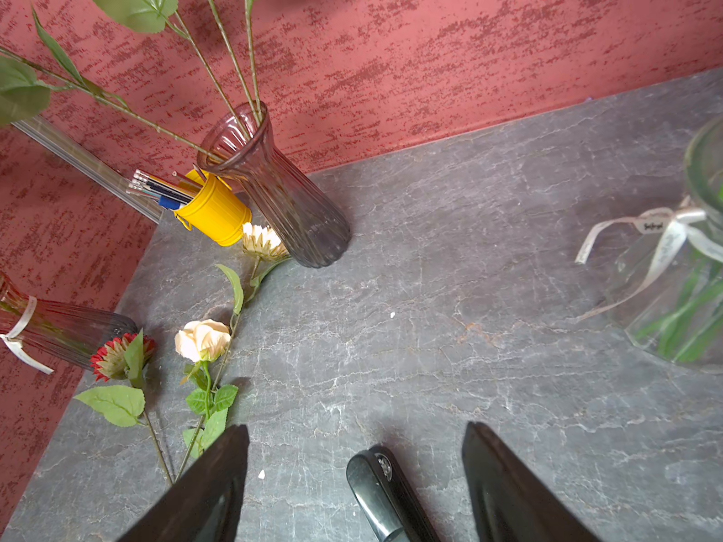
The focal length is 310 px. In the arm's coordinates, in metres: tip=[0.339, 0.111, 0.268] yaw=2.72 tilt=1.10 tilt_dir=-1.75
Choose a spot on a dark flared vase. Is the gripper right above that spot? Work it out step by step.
Dark flared vase: pixel (309, 223)
Going straight down, the gripper lands at: (471, 473)
Error right in the image ≈ -0.145 m
Error up in the image ≈ 0.266 m
Image right, in the arm's axes = (cos(yaw), sin(yaw)) = (cos(2.72), sin(2.72)) = (-0.912, 0.409)
Image up, in the arm's axes = (-sin(yaw), cos(yaw)) = (-0.409, -0.912)
Move = error right * image right + error up * image up = -0.145 * (-0.912, 0.409) + 0.266 * (-0.409, -0.912) = (0.023, -0.302) m
Target = tip + move = (0.339, 0.111) + (0.023, -0.302) = (0.362, -0.191) m
Length of the move = sqrt(0.023^2 + (-0.302)^2) = 0.303 m
Lined up (within 0.02 m)? 0.303 >= 0.02, so no
